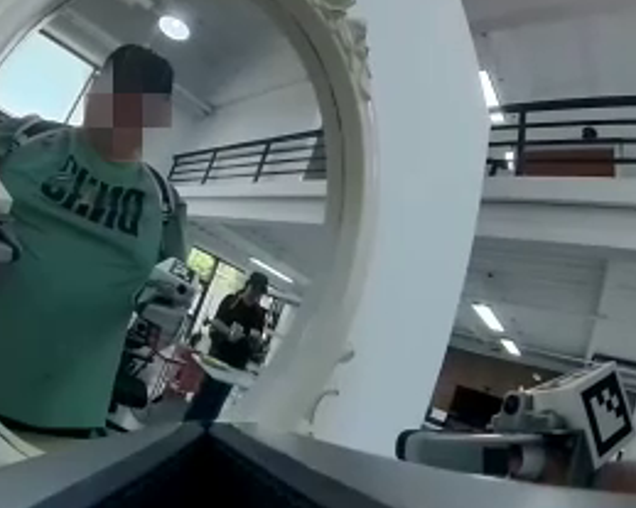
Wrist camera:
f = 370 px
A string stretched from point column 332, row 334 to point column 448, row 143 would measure 572 millimeters.
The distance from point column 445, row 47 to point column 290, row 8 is 582 millimeters.
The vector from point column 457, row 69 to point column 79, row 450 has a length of 1065 millimeters.
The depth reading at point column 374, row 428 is 721 millimeters.
